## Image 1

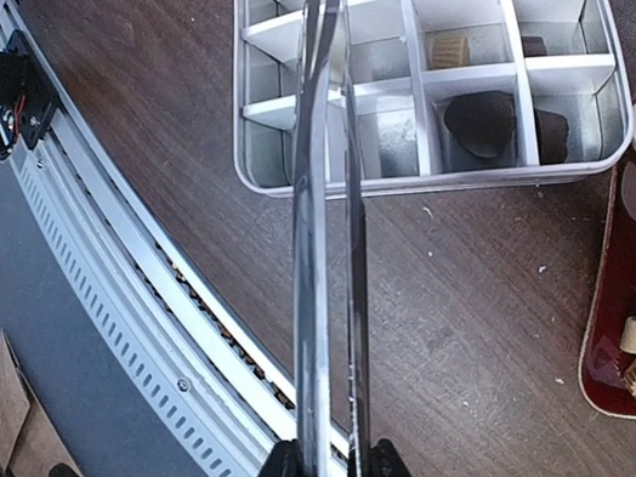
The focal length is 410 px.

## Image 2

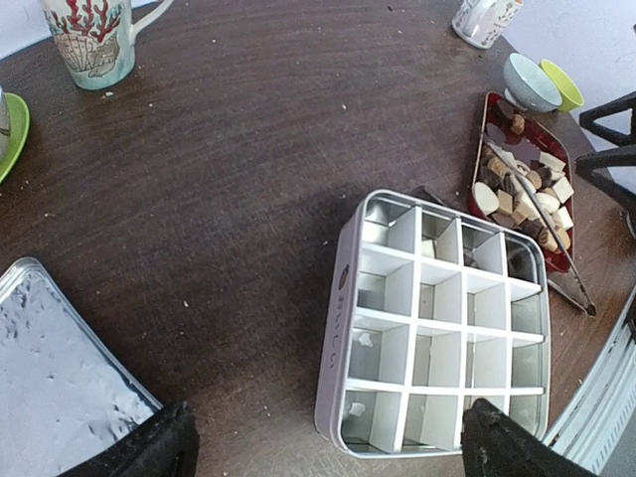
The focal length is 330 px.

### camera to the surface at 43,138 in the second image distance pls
The distance from the camera to the surface at 43,138 in the second image is 23.5 centimeters.

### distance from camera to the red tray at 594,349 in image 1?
The depth of the red tray at 594,349 in image 1 is 17.6 centimeters.

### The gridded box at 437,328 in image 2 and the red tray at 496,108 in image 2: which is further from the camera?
Given the gridded box at 437,328 in image 2 and the red tray at 496,108 in image 2, the farther one from the lens is the red tray.

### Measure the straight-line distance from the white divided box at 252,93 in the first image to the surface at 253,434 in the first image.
From the white divided box at 252,93 in the first image to the surface at 253,434 in the first image it is 22.5 centimeters.

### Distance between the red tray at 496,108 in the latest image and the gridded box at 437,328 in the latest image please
Measured point to point, the red tray at 496,108 in the latest image and the gridded box at 437,328 in the latest image are 34.7 centimeters apart.

